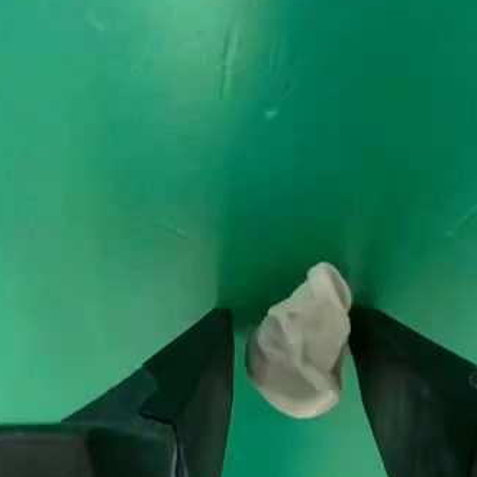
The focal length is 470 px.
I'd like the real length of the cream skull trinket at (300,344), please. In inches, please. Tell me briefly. I'd guess 1.2 in.
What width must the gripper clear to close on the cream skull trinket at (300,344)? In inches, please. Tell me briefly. It measures about 0.8 in.
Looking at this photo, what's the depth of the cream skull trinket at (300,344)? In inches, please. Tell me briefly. Estimated at 3.8 in.
